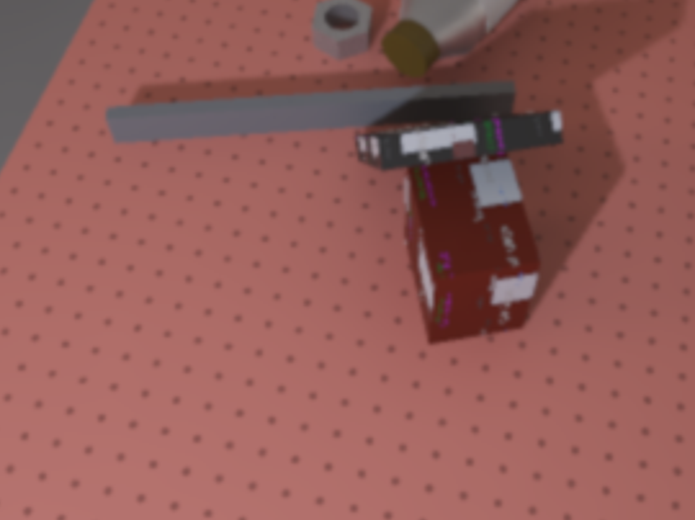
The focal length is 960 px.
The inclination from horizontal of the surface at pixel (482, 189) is 0 deg.
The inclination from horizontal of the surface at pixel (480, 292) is 90 deg.
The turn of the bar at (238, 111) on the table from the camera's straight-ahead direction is 90 deg.
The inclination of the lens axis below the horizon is 61 deg.
